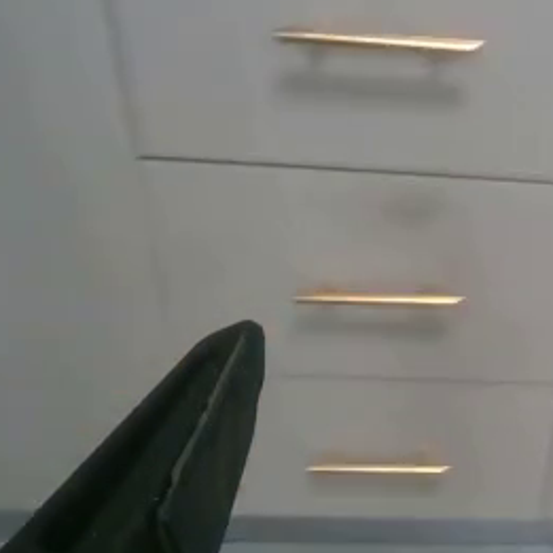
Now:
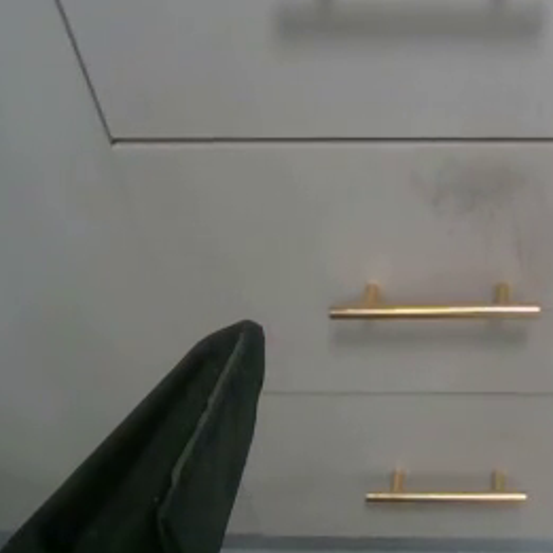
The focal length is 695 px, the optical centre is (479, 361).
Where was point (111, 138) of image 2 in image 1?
[139, 156]
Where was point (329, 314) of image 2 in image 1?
[293, 300]
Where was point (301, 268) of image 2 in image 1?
[278, 263]
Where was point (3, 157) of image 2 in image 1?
[60, 163]
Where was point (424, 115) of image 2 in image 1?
[380, 153]
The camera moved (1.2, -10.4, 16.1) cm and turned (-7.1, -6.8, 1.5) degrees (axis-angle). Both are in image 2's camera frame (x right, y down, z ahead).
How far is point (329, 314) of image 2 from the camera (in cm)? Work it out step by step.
Match in image 1: (293, 300)
Lens distortion: small
Without the rotation = (293, 300) rotated by (7.1, 6.8, -1.5) degrees = (374, 218)
Shift in y = 218 − 314 = -96 px
Pixels from centre = 218 − 361 = -143 px
Depth = (focal length × move down − pixels from centre × move ahead) / shift = (695 × (-10.4) − (-143) × 16.1) / (-96) = (-7228 − (-2302.3)) / (-96) = -4925.7 / (-96) = 51.3 cm
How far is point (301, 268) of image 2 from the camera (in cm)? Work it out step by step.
Match in image 1: (278, 263)
Lens distortion: small
Without the rotation = (278, 263) rotated by (7.1, 6.8, -1.5) degrees = (357, 181)
Shift in y = 181 − 268 = -87 px
Pixels from centre = 181 − 361 = -180 px
Depth = (focal length × move down − pixels from centre × move ahead) / shift = (695 × (-10.4) − (-180) × 16.1) / (-87) = (-7228 − (-2898)) / (-87) = -4330 / (-87) = 49.8 cm
